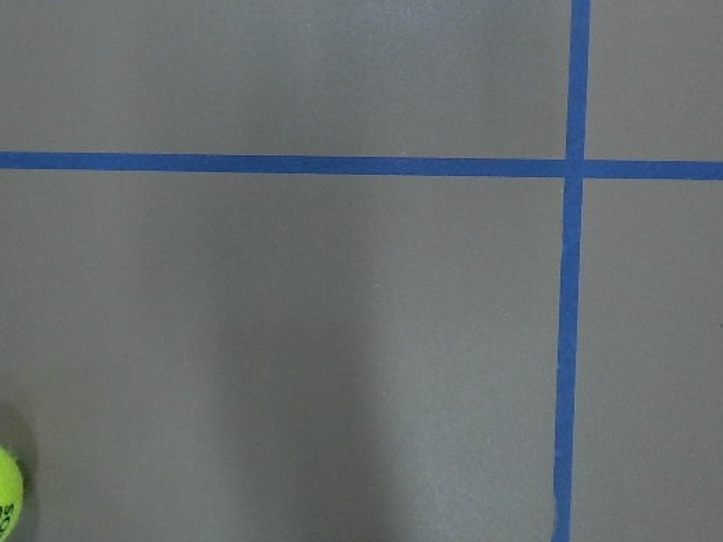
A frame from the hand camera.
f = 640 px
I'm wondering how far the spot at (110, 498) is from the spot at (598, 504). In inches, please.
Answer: It comes to 11.0 in.
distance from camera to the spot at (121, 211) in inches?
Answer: It's roughly 14.4 in from the lens.
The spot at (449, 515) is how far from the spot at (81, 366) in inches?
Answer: Just about 9.0 in.
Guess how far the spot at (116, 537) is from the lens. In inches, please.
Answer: Roughly 14.9 in from the viewpoint.
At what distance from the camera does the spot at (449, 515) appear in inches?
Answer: I'd say 14.4 in.
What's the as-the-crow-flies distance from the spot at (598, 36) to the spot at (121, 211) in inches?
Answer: approx 11.1 in
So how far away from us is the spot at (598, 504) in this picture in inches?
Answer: Approximately 14.2 in.
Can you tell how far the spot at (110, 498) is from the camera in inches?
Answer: 14.8 in.
